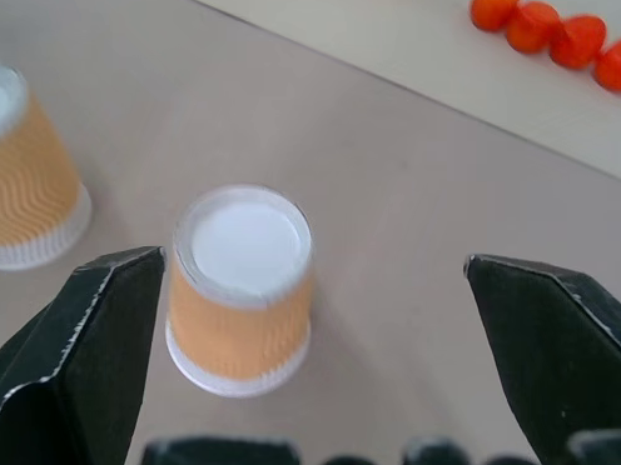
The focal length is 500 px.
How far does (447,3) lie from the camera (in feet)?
1.505

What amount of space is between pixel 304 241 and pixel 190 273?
0.044m

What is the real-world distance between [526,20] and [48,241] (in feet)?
1.279

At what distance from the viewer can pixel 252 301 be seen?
17.1 cm

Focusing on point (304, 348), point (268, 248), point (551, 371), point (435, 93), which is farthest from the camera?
point (435, 93)

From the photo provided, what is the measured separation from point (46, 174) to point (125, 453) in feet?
0.665

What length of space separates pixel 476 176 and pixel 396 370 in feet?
0.509

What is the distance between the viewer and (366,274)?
27.9 centimetres

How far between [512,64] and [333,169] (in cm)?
20.4

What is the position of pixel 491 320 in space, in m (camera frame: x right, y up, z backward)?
(0.034, -0.017, -0.096)

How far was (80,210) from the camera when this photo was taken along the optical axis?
268mm

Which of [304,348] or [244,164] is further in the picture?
[244,164]

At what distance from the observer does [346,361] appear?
0.809 feet

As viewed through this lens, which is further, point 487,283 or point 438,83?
point 438,83

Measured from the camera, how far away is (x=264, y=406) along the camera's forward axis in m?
0.227

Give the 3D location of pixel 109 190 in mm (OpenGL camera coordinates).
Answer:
(-118, 25, -285)

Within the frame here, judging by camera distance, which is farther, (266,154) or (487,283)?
(266,154)

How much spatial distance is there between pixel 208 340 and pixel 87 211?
127 mm

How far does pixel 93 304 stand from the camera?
0.066m

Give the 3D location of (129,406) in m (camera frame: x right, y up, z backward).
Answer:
(-0.028, -0.028, -0.076)

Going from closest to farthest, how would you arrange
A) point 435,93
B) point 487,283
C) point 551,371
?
point 551,371 → point 487,283 → point 435,93

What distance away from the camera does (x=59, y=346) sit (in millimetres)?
59

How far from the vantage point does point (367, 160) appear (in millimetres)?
332
